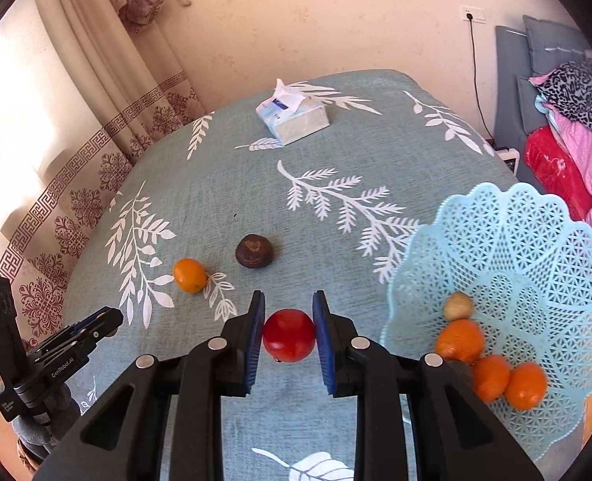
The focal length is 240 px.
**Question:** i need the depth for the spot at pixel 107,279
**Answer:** The camera is 13.1 in from the spot at pixel 107,279.

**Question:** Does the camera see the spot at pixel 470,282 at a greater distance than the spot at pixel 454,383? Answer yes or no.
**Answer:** yes

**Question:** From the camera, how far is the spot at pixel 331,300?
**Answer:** I'd say 8.4 in.

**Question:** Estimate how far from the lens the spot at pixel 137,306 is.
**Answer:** About 10.9 in.

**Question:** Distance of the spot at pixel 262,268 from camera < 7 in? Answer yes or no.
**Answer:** no

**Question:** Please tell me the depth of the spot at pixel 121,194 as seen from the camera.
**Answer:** 19.6 in or so.

